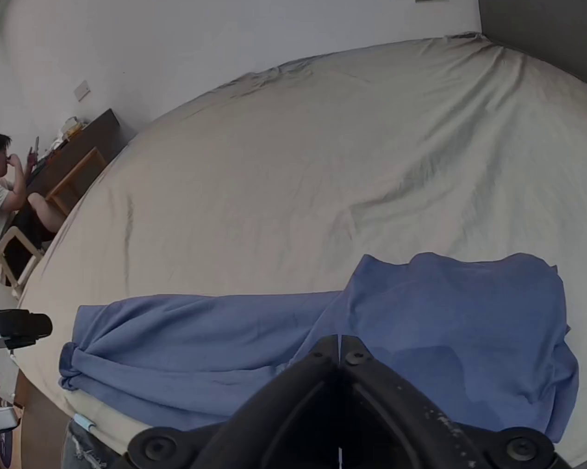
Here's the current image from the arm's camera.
- the point at (537, 231) vs the beige sheet located at (333, 167) farther: the beige sheet located at (333, 167)
